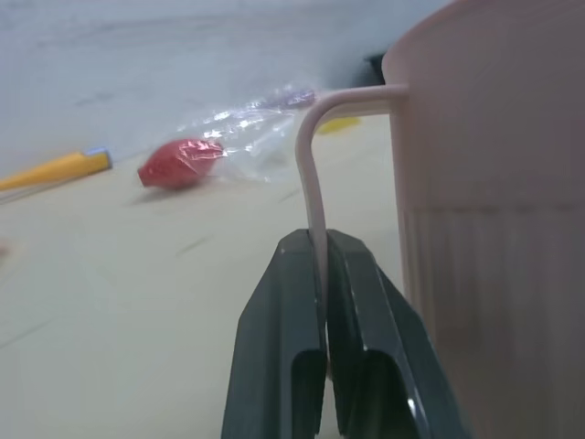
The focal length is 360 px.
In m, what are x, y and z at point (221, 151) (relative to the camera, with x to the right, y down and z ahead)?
(-0.075, -0.074, 0.384)

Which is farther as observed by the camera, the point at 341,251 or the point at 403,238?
the point at 403,238

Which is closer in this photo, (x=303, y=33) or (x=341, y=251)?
(x=341, y=251)

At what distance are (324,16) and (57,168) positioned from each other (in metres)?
0.65

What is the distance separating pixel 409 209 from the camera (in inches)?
3.97

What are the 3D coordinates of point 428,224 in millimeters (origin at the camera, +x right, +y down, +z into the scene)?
(35, 1, 94)

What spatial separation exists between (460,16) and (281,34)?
2.611 ft

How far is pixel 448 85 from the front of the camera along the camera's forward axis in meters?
0.08

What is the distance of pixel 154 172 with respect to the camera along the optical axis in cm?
35.6

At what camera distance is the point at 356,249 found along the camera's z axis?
0.263ft

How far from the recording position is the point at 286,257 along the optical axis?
0.07 metres

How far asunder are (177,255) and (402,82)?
0.21 m

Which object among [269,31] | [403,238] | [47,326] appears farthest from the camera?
[269,31]

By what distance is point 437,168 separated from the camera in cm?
8.7

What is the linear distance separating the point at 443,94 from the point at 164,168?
0.32 m

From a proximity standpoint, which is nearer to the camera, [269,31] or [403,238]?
[403,238]

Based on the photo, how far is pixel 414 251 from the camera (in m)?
0.10

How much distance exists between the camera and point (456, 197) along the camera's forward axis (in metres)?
0.08

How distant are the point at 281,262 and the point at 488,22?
0.208ft

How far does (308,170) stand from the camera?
8.6cm

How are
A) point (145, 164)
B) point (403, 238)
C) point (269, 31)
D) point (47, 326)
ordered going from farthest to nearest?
point (269, 31) → point (145, 164) → point (47, 326) → point (403, 238)

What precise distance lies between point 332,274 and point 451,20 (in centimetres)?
6.1

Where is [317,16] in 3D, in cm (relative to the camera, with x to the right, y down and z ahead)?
(5.8, -46.5, 81.3)
